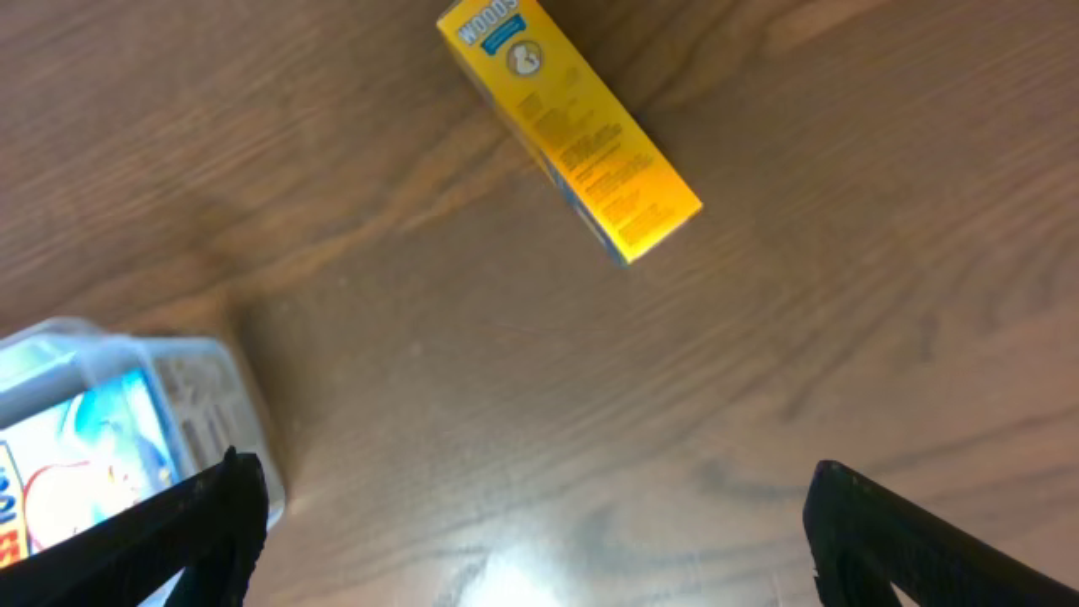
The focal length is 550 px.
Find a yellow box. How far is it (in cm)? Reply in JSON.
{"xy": [594, 150], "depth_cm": 23.8}
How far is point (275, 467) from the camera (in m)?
0.31
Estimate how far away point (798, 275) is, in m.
0.29
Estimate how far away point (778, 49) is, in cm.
29.1
